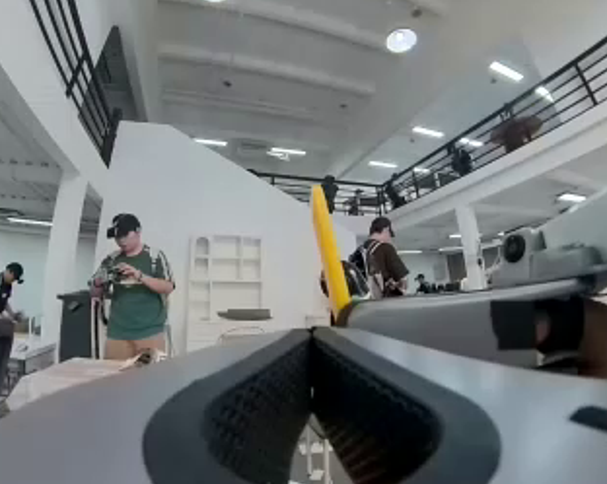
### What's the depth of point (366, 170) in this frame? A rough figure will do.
About 7.1 metres.

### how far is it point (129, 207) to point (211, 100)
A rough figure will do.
Estimated: 3.1 metres.

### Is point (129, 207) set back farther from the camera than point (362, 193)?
no

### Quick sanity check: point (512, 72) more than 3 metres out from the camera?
yes

